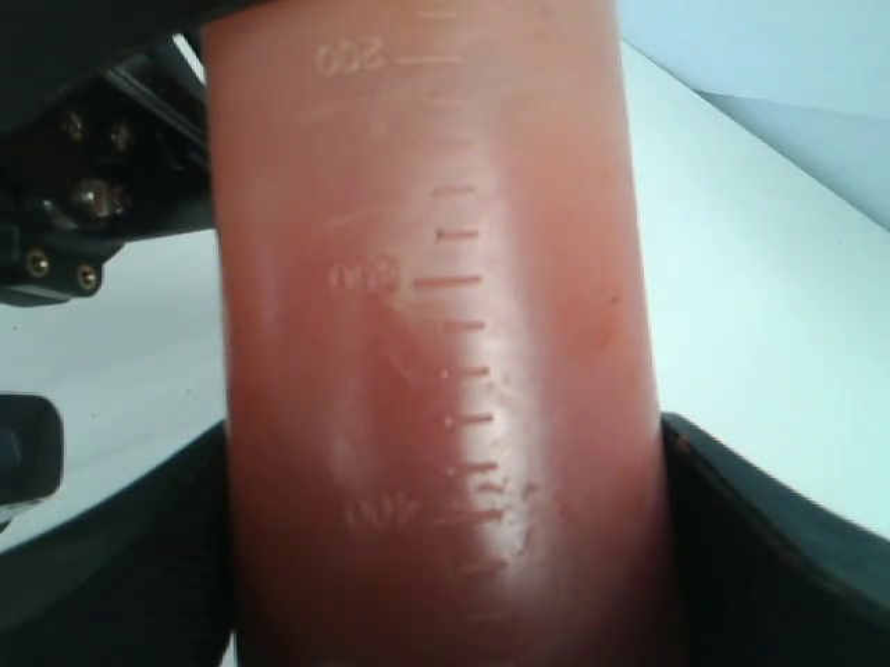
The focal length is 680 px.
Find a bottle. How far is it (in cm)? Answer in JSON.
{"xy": [449, 503], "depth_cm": 7.7}
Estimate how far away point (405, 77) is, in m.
0.083
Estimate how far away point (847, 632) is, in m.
0.061
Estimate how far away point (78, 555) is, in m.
0.071
